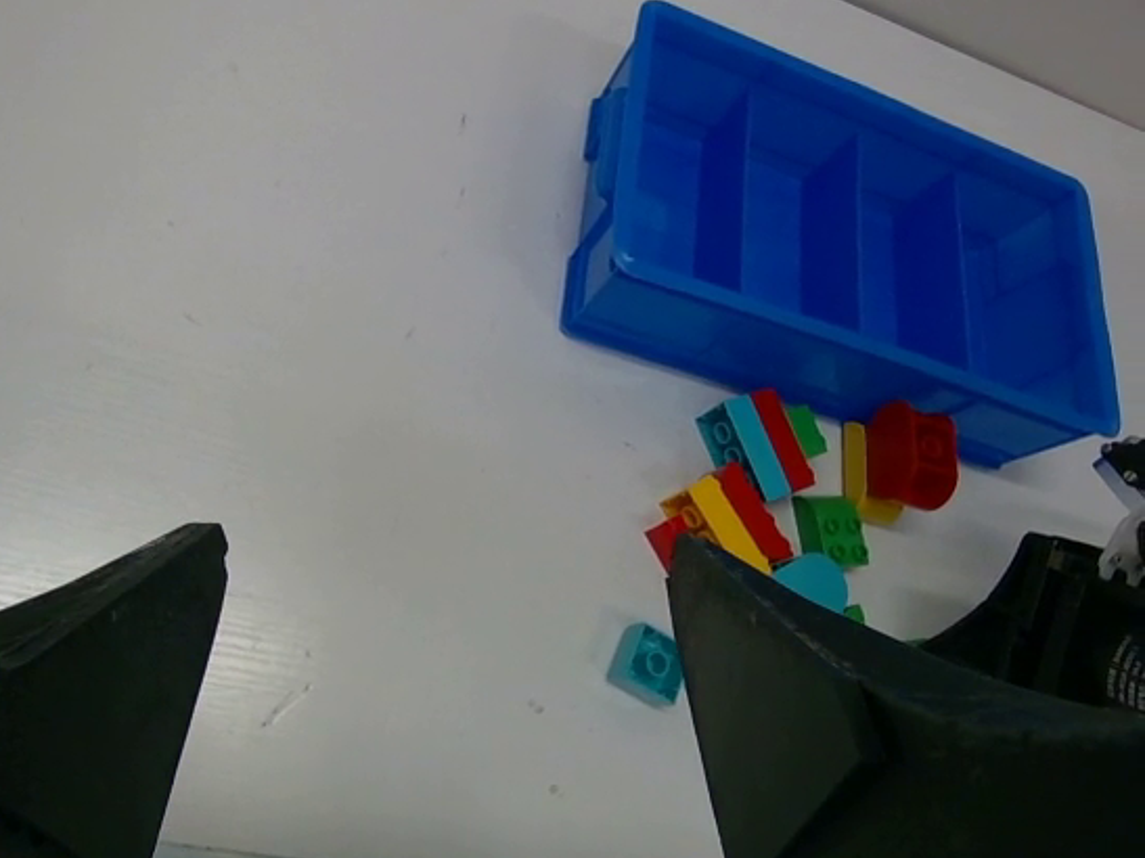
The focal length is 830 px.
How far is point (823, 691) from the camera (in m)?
0.08
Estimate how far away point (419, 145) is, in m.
0.50
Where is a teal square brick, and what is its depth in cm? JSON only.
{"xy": [645, 664], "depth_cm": 41.8}
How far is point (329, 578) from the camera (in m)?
0.41
